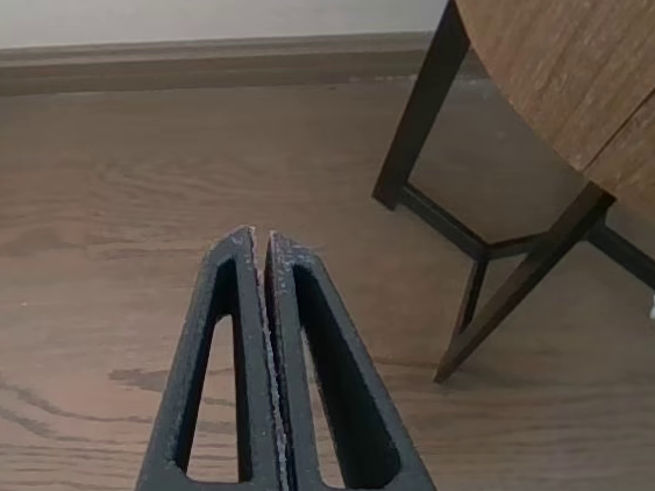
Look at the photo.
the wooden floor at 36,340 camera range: 87.8 centimetres
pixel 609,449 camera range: 89.9 centimetres
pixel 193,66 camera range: 99.7 centimetres
